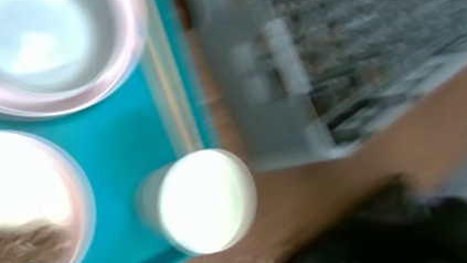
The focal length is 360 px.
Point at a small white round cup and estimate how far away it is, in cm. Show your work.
Pixel: (198, 200)
Edge pixels: (179, 160), (222, 250)
Apparent span = sqrt((222 - 179)^2 + (250 - 160)^2) = 100 px
Real span: about 8.0 cm
Distance from the camera = focal length * real span / apparent span = 360 * 8.0 / 100 = 28.8 cm
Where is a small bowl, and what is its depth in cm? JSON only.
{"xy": [19, 28], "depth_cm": 29.9}
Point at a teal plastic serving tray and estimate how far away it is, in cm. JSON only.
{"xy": [129, 135], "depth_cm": 34.8}
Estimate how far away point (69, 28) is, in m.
0.319
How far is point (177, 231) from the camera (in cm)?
27.9
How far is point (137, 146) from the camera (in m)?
0.351
